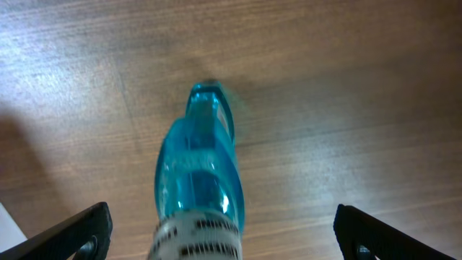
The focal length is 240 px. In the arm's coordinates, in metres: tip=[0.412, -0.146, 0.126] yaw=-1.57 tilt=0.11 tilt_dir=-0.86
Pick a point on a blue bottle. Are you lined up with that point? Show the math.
Blue bottle: at (198, 180)
Spot straight below the gripper: (228, 215)
Gap right in the picture ~ -0.011 m
Gap up in the picture ~ 0.018 m
Picture right, in the arm's axes = (cos(yaw), sin(yaw)) = (cos(-1.57), sin(-1.57)) = (0.001, -1.000)
Picture up, in the arm's axes = (-sin(yaw), cos(yaw)) = (1.000, 0.001)
Move = gap right * picture right + gap up * picture up = -0.011 * (0.001, -1.000) + 0.018 * (1.000, 0.001) = (0.018, 0.011) m
Target = tip + move = (0.412, -0.146) + (0.018, 0.011) = (0.430, -0.135) m
Length of the move = sqrt(0.018**2 + 0.011**2) = 0.021 m
Lined up (within 0.02 m)? 0.021 >= 0.02, so no
